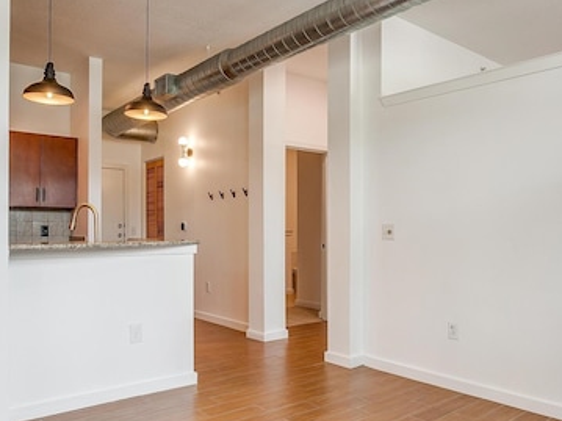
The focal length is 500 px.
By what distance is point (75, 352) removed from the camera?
10.8 ft

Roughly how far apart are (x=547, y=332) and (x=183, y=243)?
100 inches

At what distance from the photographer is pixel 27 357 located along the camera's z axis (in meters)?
3.11

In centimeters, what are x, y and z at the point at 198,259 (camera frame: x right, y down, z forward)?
(-108, 65, 667)

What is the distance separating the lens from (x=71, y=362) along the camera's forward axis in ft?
10.7

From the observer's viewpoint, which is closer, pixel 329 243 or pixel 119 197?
pixel 329 243

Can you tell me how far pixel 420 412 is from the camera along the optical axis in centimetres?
308

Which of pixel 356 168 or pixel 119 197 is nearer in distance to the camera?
pixel 356 168

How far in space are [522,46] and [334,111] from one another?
86.5 inches

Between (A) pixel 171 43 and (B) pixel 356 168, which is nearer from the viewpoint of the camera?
(B) pixel 356 168

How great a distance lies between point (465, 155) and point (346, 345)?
72.5 inches

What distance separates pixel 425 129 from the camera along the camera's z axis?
3756mm

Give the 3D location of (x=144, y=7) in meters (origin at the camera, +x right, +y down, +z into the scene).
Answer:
(-1.10, -1.65, 4.24)

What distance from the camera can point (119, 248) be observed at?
3.39 m

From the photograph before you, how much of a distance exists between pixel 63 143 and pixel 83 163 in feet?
1.19

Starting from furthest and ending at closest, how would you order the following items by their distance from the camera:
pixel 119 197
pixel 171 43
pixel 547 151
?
1. pixel 119 197
2. pixel 171 43
3. pixel 547 151

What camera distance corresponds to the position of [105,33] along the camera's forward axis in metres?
4.86

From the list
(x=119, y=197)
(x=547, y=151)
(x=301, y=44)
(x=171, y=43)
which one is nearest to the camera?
(x=547, y=151)

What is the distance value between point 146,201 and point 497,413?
20.8 ft

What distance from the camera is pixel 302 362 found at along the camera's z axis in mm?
4305

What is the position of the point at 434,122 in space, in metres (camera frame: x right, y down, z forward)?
(1.15, -0.65, 3.69)

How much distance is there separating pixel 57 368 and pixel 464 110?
3.20 m

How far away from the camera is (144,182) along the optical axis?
8.19 metres
